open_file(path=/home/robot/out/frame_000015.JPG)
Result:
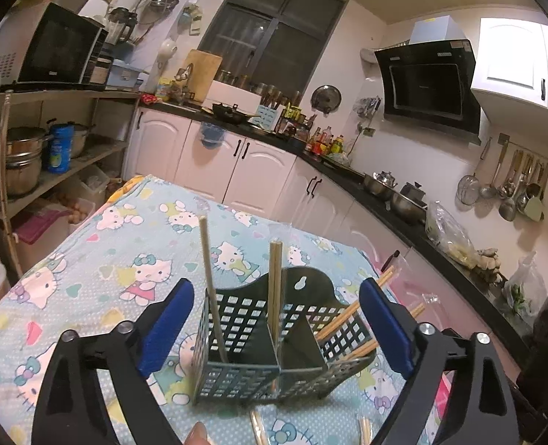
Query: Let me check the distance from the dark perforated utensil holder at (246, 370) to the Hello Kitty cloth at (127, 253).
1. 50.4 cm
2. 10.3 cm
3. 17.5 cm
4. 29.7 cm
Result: 4. 29.7 cm
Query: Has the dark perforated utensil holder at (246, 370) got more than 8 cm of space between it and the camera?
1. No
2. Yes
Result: 2. Yes
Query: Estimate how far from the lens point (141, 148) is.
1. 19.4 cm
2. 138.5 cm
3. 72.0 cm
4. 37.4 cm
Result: 2. 138.5 cm
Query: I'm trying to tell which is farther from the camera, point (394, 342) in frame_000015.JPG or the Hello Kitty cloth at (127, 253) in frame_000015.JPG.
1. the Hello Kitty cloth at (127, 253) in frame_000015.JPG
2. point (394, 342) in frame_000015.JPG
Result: 1. the Hello Kitty cloth at (127, 253) in frame_000015.JPG
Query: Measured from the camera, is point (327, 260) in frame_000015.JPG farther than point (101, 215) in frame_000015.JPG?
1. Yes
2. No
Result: 1. Yes
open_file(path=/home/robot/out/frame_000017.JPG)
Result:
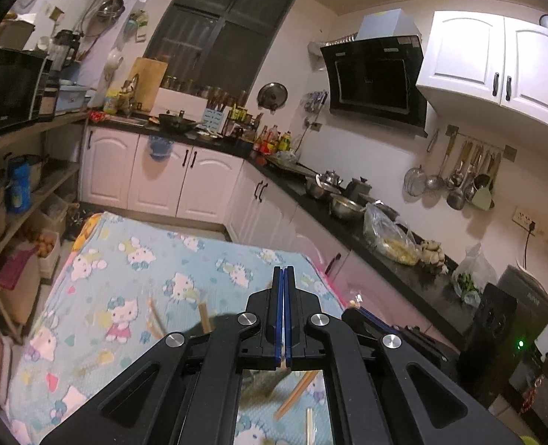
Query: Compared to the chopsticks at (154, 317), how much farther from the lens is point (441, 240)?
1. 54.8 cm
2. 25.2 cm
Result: 1. 54.8 cm
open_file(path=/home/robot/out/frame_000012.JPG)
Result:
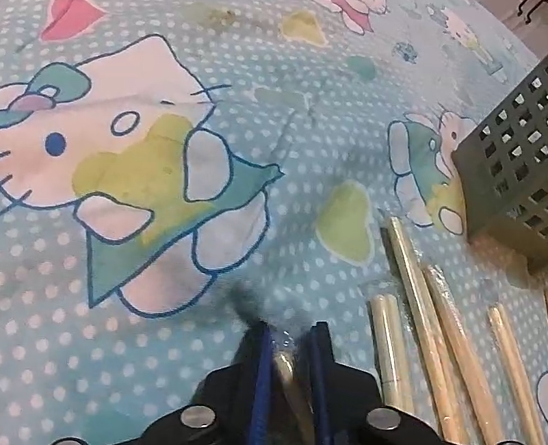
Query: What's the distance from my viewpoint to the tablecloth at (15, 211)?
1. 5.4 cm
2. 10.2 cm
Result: 2. 10.2 cm
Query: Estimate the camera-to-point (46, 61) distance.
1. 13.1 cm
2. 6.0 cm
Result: 1. 13.1 cm
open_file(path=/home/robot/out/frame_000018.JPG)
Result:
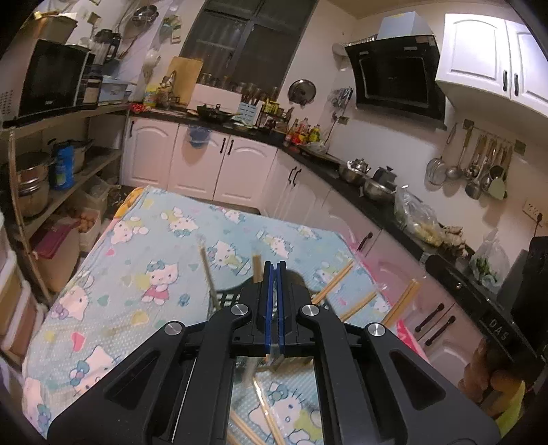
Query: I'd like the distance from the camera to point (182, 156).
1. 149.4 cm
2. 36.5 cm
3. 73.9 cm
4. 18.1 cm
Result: 1. 149.4 cm
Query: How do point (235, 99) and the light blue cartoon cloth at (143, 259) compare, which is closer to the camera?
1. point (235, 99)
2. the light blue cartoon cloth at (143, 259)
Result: 2. the light blue cartoon cloth at (143, 259)
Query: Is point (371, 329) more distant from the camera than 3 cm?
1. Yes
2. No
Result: 1. Yes
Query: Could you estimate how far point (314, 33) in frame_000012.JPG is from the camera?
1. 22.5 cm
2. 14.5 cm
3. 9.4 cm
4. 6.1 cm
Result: 1. 22.5 cm
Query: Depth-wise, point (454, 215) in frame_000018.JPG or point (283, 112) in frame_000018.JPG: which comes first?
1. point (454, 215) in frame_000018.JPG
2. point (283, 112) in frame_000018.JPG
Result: 1. point (454, 215) in frame_000018.JPG
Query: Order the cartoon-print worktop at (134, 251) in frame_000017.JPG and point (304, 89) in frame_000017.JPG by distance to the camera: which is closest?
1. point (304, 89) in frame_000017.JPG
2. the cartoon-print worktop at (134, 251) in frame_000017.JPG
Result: 2. the cartoon-print worktop at (134, 251) in frame_000017.JPG
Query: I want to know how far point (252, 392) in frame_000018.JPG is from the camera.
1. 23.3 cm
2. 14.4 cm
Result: 1. 23.3 cm
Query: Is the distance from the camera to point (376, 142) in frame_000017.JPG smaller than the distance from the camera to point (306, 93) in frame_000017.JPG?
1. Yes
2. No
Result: 1. Yes
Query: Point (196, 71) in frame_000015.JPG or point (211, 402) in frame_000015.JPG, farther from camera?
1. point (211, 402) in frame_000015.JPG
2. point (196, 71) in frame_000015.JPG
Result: 2. point (196, 71) in frame_000015.JPG
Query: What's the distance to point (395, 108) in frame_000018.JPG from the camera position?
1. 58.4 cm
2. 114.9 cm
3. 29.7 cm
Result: 2. 114.9 cm
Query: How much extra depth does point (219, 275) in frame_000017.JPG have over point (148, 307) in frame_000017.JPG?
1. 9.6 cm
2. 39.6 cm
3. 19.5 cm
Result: 3. 19.5 cm
